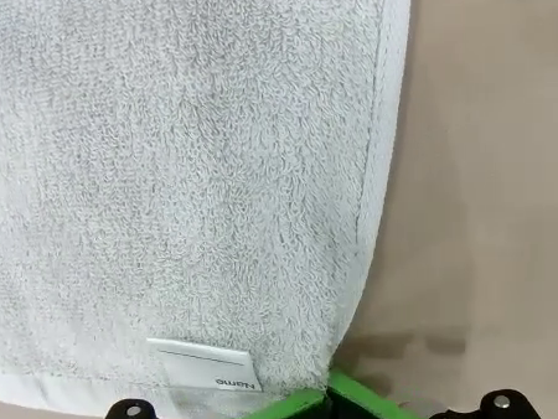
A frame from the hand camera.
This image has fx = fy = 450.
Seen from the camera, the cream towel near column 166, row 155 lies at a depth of 4.8 inches.
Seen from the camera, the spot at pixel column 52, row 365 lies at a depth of 5.7 inches.
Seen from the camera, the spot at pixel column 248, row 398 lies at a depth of 5.6 inches.
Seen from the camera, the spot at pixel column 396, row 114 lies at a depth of 4.5 inches.
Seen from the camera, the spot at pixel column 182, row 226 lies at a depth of 5.0 inches.
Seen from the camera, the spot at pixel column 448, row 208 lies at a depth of 4.8 inches.
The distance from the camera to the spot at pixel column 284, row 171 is 4.8 inches.
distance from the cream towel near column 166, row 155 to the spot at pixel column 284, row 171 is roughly 1.3 inches
